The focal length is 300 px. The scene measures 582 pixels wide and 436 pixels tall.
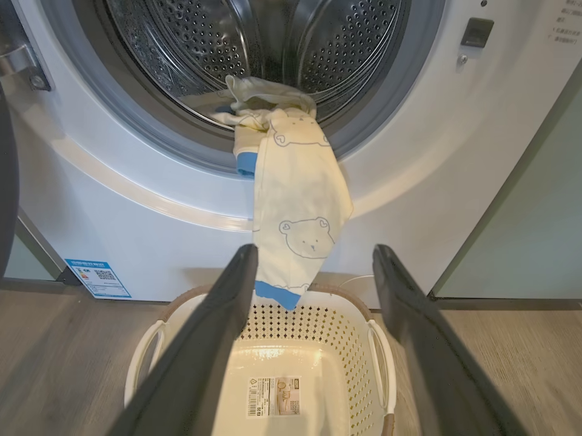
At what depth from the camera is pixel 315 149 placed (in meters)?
0.304

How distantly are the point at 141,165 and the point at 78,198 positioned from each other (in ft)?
0.312

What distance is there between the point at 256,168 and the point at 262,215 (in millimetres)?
58

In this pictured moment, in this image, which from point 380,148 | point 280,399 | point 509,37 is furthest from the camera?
point 280,399

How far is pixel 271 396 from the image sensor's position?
461mm

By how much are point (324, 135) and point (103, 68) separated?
216mm

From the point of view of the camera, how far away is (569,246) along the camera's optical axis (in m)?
0.395

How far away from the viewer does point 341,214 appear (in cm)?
31.6

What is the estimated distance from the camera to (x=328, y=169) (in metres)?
0.302

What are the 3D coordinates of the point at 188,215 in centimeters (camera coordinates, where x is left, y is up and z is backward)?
(13.1, 0.2, -39.3)

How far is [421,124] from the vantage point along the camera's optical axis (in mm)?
293

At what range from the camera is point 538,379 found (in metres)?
0.484

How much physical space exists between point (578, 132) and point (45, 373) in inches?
31.89

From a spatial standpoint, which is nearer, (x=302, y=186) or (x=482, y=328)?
(x=302, y=186)

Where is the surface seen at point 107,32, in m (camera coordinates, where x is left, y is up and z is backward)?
(0.186, 0.189, -0.302)

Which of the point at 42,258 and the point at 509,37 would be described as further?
the point at 42,258

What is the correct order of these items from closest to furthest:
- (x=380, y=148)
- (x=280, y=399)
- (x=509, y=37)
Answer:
(x=509, y=37)
(x=380, y=148)
(x=280, y=399)

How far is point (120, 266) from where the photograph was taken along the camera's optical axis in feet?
1.567

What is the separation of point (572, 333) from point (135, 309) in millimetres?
878

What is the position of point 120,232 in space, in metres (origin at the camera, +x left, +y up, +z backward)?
(0.229, -0.020, -0.418)

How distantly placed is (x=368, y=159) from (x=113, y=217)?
33.0 centimetres

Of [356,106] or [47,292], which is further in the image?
[47,292]

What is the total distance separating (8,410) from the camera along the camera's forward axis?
1.508ft
